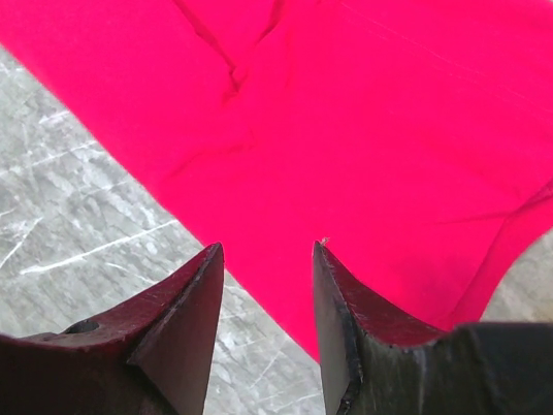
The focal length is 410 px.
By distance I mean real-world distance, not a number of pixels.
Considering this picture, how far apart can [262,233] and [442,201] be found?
11.6 centimetres

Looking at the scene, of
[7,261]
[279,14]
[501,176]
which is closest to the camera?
[501,176]

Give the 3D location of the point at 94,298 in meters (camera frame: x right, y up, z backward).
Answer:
(-0.138, -0.069, -0.308)

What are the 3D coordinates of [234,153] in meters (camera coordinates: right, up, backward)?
(-0.028, 0.036, -0.273)

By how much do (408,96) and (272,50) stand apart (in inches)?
3.56

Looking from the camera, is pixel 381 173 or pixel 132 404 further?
pixel 381 173

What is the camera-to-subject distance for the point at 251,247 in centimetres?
27.8

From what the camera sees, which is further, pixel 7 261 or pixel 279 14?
pixel 7 261

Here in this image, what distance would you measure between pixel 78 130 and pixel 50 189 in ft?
0.168

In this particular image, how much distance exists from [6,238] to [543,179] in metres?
0.381

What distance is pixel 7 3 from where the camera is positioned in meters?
0.304

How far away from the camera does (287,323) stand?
0.908ft

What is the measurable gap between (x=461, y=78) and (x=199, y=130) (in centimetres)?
16.9

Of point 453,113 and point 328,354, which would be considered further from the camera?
point 453,113

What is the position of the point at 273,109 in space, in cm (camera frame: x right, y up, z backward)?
(-0.2, 6.3, -26.3)

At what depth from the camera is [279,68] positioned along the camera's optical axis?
26.0cm

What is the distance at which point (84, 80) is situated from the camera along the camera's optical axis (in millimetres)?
295

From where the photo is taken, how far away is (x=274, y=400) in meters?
0.284

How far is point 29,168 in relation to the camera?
0.313 metres

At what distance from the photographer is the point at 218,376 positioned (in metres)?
0.292

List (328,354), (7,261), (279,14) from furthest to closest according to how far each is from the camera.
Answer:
(7,261) → (279,14) → (328,354)

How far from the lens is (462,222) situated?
24.8 cm
